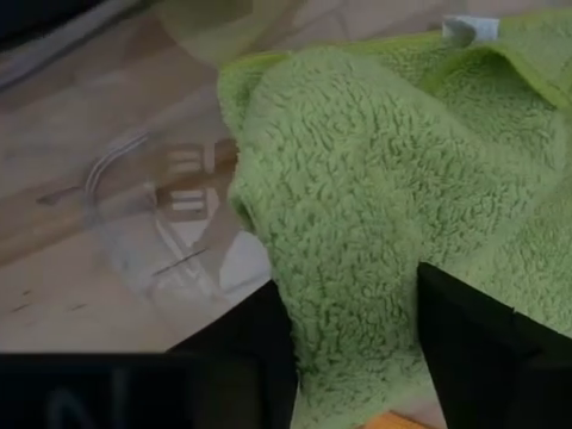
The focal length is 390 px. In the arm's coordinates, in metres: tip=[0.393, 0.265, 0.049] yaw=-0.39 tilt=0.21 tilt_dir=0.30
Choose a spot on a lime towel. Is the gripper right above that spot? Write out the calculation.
Lime towel: at (426, 204)
Where the gripper would land: (367, 285)
Gap right in the picture ≈ 0.018 m
Gap up in the picture ≈ 0.022 m
Picture right, in the arm's axes = (cos(yaw), sin(yaw)) = (cos(-0.39), sin(-0.39)) = (0.925, -0.380)
Picture up, in the arm's axes = (-sin(yaw), cos(yaw)) = (0.380, 0.925)
Move = gap right * picture right + gap up * picture up = 0.018 * (0.925, -0.380) + 0.022 * (0.380, 0.925) = (0.025, 0.014) m
New position = tip + move = (0.393, 0.265) + (0.025, 0.014) = (0.418, 0.279) m
Distance to move = sqrt(0.025^2 + 0.014^2) = 0.029 m
Lined up (within 0.02 m)? 0.029 >= 0.02, so no
